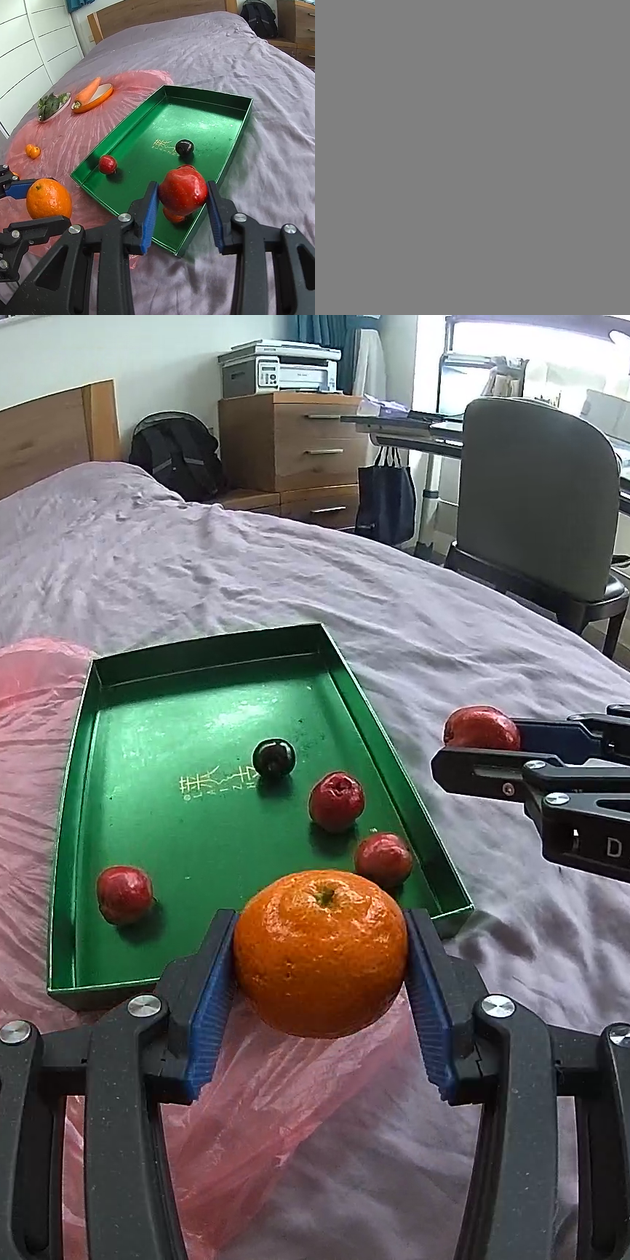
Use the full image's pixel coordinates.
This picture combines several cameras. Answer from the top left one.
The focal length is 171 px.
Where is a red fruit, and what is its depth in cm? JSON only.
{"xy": [184, 190], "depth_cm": 10.0}
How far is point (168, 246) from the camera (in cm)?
17.4
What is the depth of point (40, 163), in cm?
33.3
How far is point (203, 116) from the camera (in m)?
0.337
